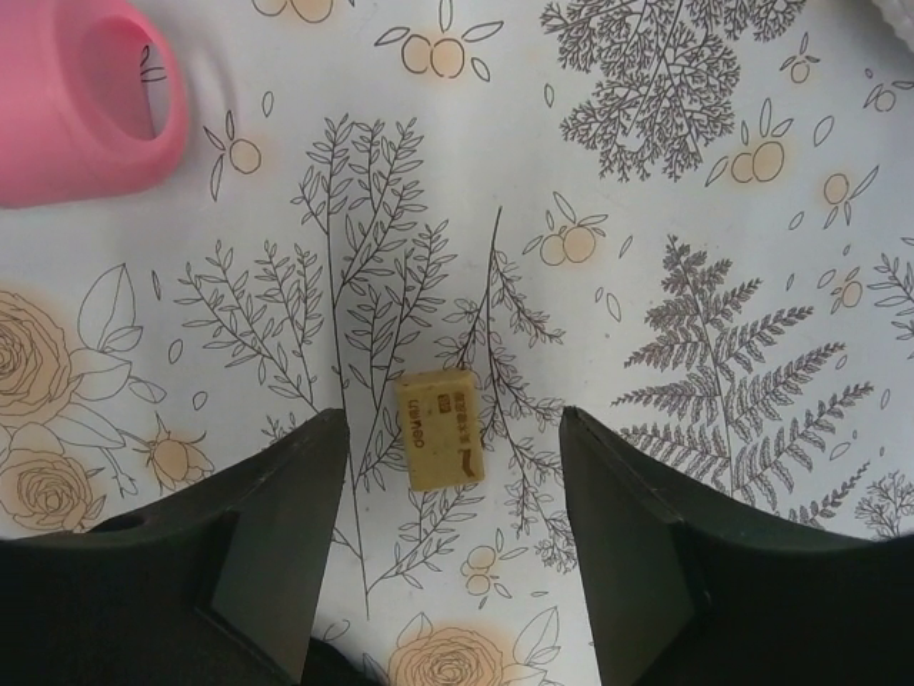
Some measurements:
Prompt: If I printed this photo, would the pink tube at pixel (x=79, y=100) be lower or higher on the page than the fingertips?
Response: The pink tube at pixel (x=79, y=100) is higher in the photo.

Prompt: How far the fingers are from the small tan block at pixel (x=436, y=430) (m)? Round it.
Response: I'd put it at 0.01 m.

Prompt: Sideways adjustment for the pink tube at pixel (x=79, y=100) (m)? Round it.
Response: Maybe 0.07 m to the left.

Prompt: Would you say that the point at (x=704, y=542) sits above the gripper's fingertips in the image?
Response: No.

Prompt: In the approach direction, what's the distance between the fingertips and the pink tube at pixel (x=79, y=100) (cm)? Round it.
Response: 2 cm more.

